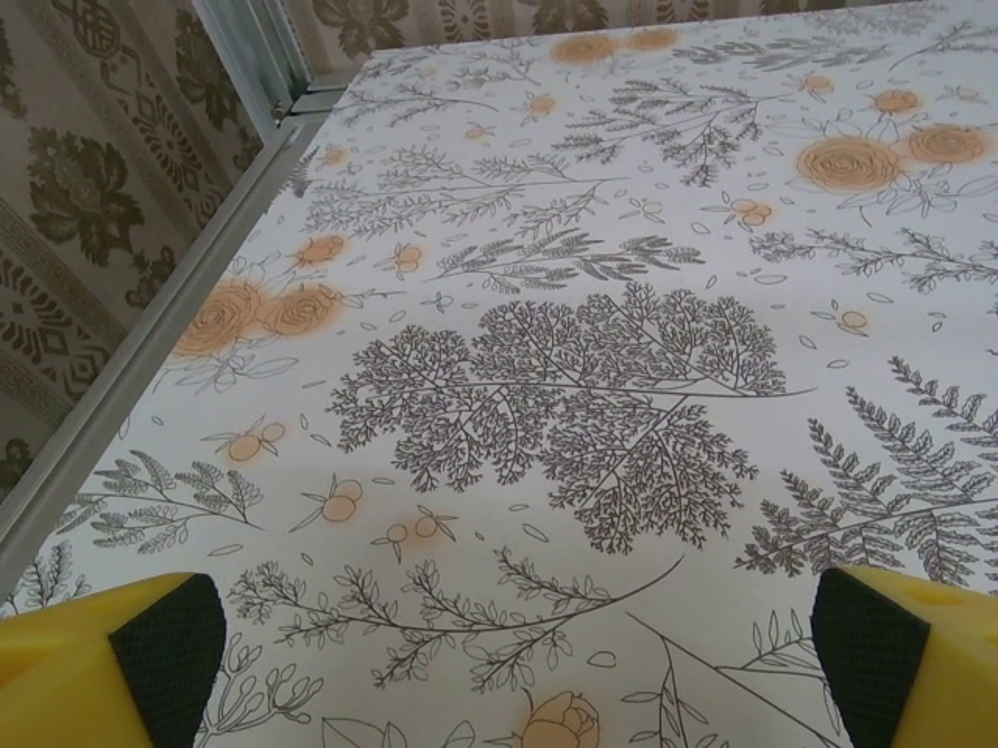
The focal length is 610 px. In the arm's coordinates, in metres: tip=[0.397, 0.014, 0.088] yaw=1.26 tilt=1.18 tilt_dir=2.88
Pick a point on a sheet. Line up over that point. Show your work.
Sheet: pixel (598, 342)
Where the gripper would land: (559, 710)
Gap right in the picture ≈ 0.022 m
Gap up in the picture ≈ 0.117 m
Picture right, in the arm's axes = (cos(yaw), sin(yaw)) = (cos(1.26), sin(1.26)) = (0.306, 0.952)
Picture up, in the arm's axes = (-sin(yaw), cos(yaw)) = (-0.952, 0.306)
Move = gap right × picture right + gap up × picture up = 0.022 × (0.306, 0.952) + 0.117 × (-0.952, 0.306) = (-0.105, 0.057) m
Target = tip + move = (0.397, 0.014) + (-0.105, 0.057) = (0.292, 0.071) m
Length of the move = √((-0.105)² + 0.057²) = 0.119 m
Lined up before moving (within 0.02 m)? 0.119 ≥ 0.02, so no
